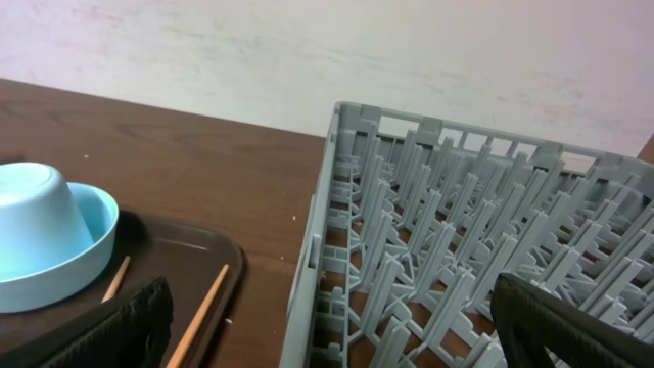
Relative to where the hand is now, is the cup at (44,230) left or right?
That's left.

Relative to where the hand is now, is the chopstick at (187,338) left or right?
That's left.

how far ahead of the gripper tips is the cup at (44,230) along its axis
About 12.5 centimeters, forward only.

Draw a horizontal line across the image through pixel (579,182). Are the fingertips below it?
Yep.

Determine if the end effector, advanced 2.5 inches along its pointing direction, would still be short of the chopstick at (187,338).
Yep

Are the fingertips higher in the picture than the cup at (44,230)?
Nope.

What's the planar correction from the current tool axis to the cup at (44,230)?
Go 20.0 centimeters to the left and 5.7 centimeters down.

